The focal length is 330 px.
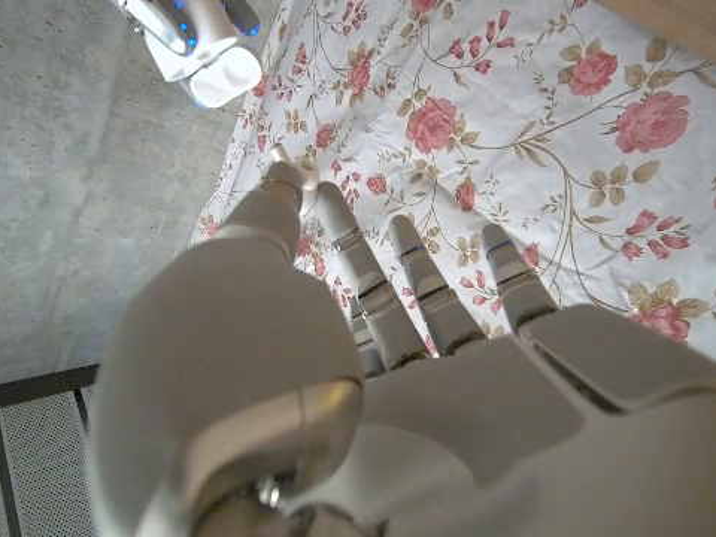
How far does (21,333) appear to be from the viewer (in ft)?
3.319

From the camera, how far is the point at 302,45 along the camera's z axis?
69.8cm

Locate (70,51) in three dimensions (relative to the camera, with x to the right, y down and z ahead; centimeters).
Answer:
(-56.4, -39.2, 68.6)

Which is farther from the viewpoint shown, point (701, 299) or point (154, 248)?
point (154, 248)

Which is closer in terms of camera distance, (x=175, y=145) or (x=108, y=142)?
(x=108, y=142)

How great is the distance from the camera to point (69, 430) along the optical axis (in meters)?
1.096

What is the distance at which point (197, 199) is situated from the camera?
3.548 feet

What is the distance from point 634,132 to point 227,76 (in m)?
0.428

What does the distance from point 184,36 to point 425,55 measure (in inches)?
17.76

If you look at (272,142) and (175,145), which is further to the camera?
(175,145)

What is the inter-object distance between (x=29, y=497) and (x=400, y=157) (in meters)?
1.303

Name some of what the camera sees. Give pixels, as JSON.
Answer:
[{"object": "AirPod", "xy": [284, 155]}]

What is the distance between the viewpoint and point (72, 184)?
0.840m

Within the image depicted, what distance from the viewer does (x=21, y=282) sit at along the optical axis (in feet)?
3.011

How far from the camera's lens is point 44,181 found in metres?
0.801

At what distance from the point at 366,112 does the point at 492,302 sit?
381 millimetres

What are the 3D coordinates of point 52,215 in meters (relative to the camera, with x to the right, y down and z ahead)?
(-0.757, -0.120, 0.858)

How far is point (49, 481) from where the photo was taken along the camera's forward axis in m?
0.990
